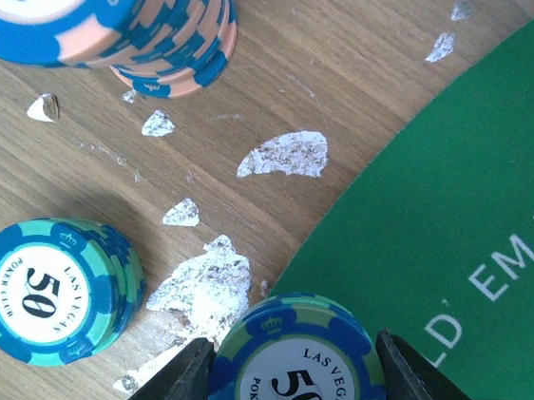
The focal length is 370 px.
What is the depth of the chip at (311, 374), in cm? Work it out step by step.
Real span ≈ 3.8 cm
Opposite edges: (210, 373), (383, 375)
Span in the image = √((383 − 210)² + (375 − 373)²) = 173 px
Distance = focal length × real span ÷ span in the image = 370 × 3.8 ÷ 173 = 8.1 cm
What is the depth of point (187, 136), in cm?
10.9
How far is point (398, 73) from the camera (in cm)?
10.4
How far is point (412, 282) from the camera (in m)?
0.11
